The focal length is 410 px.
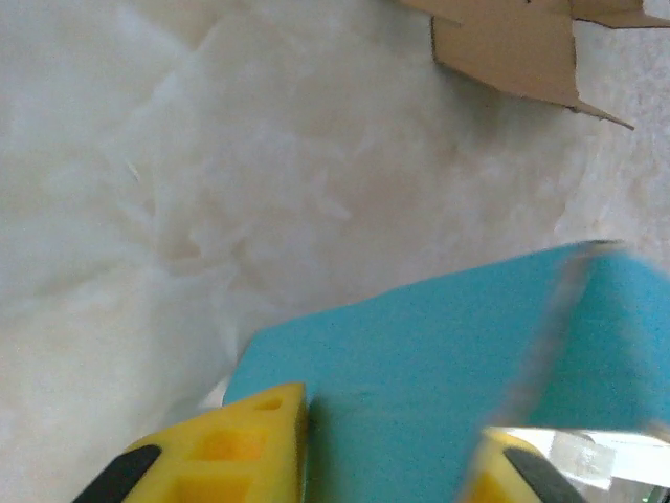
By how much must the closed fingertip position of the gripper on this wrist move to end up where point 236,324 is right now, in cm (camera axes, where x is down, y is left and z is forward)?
(-0.8, 3.6, 6.4)

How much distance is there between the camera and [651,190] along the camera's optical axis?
0.377 metres

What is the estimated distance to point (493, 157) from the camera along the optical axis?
0.247 m

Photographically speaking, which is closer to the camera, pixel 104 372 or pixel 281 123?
pixel 104 372

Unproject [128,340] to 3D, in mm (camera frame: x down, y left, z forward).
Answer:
(28, 67, 137)

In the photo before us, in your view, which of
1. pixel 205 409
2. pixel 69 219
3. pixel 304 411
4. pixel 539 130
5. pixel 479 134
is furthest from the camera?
pixel 539 130

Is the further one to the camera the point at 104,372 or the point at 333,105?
the point at 333,105

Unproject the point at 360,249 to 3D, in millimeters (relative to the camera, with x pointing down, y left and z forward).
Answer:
(-2, -15, 191)

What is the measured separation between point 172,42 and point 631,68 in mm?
396

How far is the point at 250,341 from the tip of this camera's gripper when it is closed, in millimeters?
74

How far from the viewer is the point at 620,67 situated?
345mm

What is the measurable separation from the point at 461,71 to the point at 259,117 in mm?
124

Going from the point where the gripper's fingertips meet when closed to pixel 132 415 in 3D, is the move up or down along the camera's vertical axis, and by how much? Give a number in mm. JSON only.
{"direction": "down", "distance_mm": 20}

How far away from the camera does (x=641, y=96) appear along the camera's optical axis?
1.205 ft

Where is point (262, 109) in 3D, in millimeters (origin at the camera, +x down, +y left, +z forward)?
(-58, 26, 164)

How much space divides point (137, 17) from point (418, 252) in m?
0.154

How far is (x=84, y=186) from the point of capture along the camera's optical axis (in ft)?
0.427

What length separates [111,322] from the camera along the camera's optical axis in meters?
0.134

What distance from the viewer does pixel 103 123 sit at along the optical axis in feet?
0.437

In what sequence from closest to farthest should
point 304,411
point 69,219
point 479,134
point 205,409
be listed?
point 304,411
point 69,219
point 205,409
point 479,134

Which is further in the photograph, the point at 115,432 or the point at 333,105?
the point at 333,105

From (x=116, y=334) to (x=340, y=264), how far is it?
93 mm

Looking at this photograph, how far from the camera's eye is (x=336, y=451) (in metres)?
0.077

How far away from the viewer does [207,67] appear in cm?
15.2

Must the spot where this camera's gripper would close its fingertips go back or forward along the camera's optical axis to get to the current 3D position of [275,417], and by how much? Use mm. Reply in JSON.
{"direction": "back", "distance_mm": 20}

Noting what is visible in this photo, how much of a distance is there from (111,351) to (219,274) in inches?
1.73

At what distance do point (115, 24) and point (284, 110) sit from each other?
0.065m
